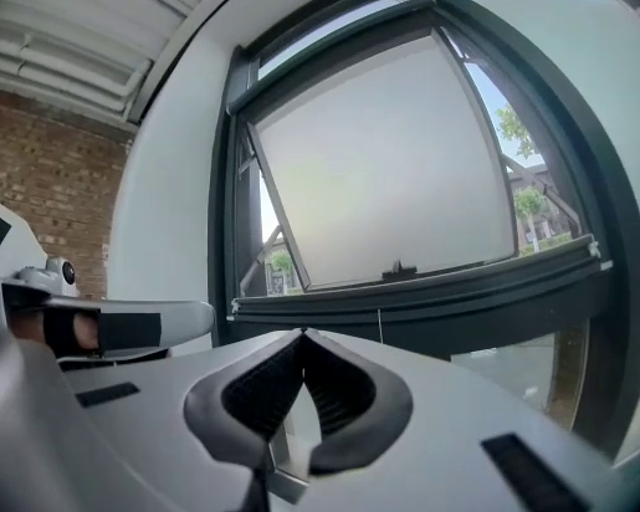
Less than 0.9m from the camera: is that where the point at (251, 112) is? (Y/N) Y
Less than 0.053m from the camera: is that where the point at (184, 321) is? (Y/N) N
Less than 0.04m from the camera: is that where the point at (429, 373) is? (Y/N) N
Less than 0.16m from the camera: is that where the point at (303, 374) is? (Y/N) Y
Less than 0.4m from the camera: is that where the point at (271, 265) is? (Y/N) N
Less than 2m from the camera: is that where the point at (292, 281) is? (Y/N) Y
